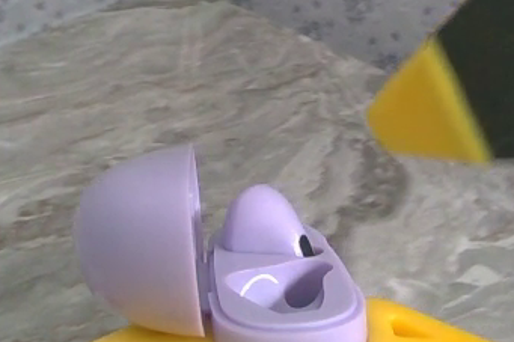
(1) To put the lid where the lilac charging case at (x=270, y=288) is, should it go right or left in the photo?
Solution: Right.
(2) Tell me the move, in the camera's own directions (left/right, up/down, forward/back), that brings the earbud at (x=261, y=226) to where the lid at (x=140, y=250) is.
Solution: Left by 0.014 m; down by 0.000 m; back by 0.015 m.
